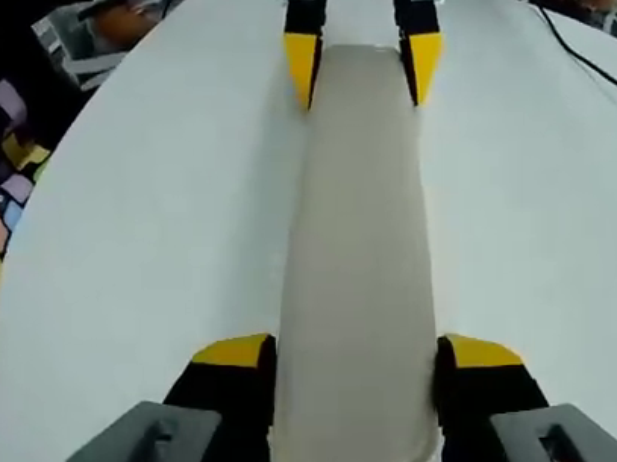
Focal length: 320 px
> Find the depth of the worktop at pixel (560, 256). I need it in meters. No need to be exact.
0.15
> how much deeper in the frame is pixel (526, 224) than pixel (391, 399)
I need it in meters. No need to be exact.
0.07
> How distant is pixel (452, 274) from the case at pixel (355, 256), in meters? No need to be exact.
0.06
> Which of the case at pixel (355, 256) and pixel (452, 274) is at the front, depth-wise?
case at pixel (355, 256)
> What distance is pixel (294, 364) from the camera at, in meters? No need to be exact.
0.10
